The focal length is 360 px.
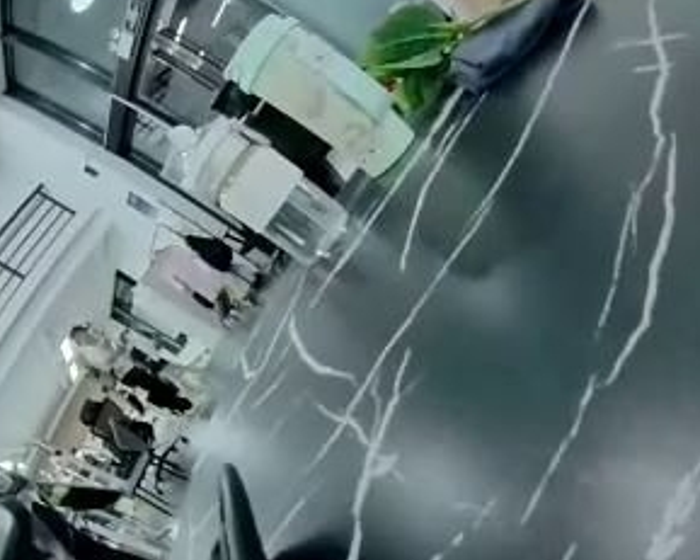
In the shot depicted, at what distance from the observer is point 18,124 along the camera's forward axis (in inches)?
142.13

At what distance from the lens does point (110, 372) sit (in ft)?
11.556

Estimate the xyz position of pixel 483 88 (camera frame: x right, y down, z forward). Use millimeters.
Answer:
(117, -168, 325)

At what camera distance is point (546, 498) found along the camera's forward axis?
0.266ft

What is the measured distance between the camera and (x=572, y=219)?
147mm

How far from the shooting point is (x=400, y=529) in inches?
4.12

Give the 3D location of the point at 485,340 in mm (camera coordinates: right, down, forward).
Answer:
(52, 21, 141)

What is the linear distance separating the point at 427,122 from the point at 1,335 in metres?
5.310

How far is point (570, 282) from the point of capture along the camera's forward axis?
127 mm

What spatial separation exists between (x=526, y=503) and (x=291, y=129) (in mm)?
1673

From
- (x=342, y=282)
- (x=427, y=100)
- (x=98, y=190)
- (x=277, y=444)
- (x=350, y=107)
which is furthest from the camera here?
(x=98, y=190)

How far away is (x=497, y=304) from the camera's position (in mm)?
149

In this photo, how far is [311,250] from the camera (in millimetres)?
415

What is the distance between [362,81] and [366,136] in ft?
0.190

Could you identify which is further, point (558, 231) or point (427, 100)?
point (427, 100)

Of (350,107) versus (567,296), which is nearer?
(567,296)

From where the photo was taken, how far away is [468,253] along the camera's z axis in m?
0.191

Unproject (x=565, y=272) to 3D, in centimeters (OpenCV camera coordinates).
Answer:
(7.7, -0.6, 13.2)

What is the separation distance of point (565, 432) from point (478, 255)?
0.104 metres

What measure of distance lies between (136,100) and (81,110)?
963mm

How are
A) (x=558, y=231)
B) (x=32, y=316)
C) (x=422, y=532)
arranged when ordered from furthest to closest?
1. (x=32, y=316)
2. (x=558, y=231)
3. (x=422, y=532)

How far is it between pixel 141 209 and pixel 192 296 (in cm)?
135.7

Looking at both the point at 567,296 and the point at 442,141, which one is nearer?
the point at 567,296
